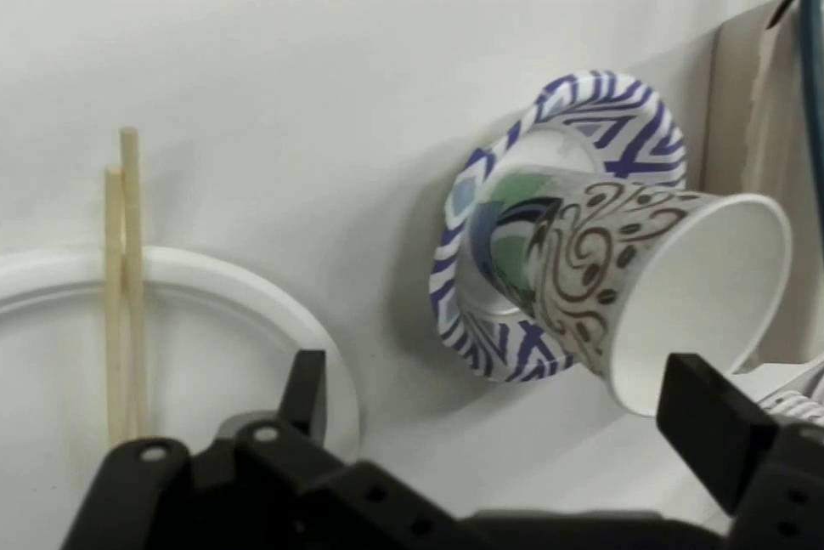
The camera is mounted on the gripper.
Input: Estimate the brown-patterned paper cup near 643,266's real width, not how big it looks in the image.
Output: 3.1 inches
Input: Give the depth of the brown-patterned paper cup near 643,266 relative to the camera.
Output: 7.9 inches
